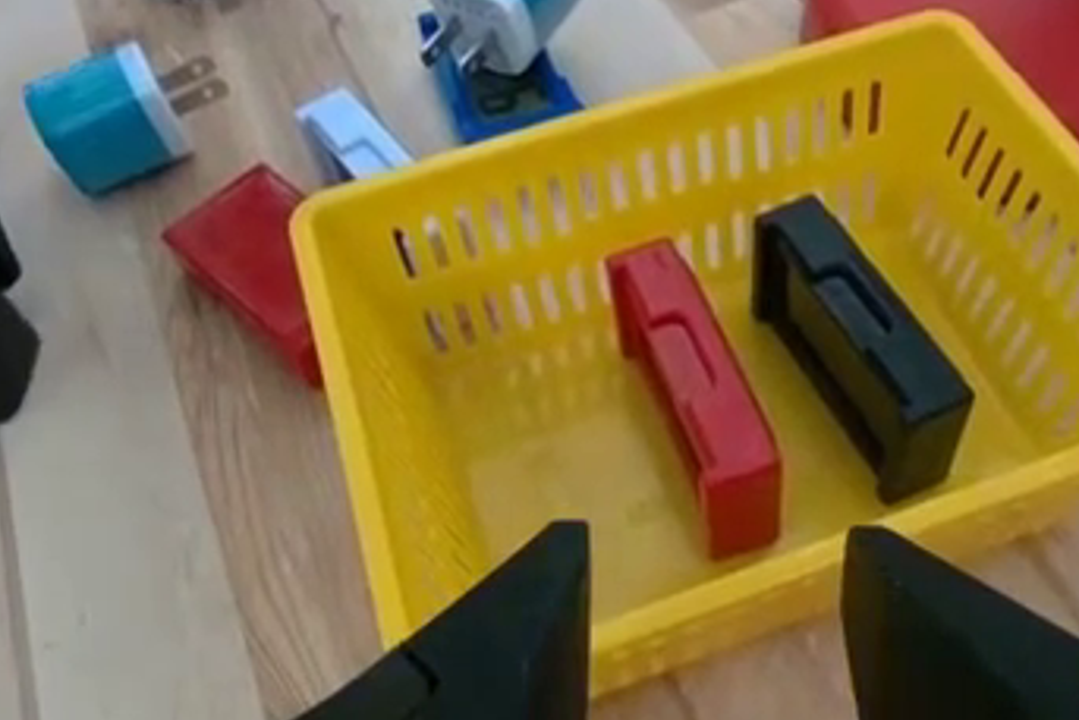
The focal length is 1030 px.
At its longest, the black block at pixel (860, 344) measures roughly 6.8 cm.
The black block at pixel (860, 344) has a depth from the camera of 20.8 cm.
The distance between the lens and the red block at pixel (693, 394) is 20.3 cm.
